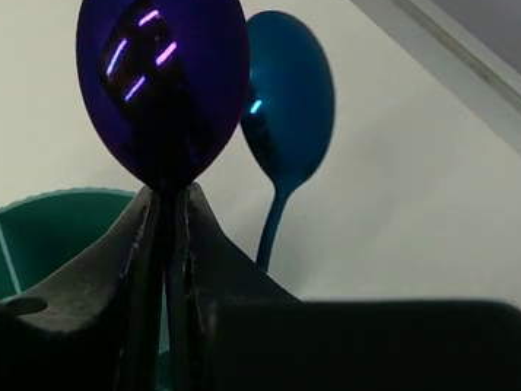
Printing this photo line by line beginning at the top, would the cup near (16, 237) start printing earlier than the dark blue spoon near (162, 69)?
1: no
2: yes
1: no
Suppose the cup near (16, 237) leans over sideways onto the dark blue spoon near (162, 69). Which side of the cup near (16, 237) should be propped, left or right, camera's view?
1: right
2: left
1: right
Would the dark blue spoon near (162, 69) sit on the left once the photo is rotated through 180 degrees?
1: no
2: yes
1: no
Dragging the cup near (16, 237) to the left in the image: away from the centre or toward the centre?
1: away from the centre
2: toward the centre
1: away from the centre
